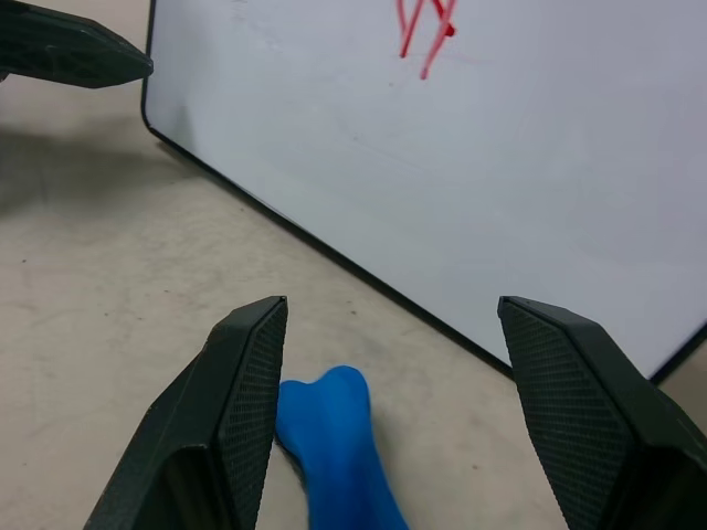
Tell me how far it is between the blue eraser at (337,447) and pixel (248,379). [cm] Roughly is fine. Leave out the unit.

9

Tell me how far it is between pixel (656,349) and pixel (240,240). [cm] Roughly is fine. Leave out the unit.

18

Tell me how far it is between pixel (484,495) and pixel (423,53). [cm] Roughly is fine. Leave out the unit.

16

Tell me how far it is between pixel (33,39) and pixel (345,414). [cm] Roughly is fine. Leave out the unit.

21

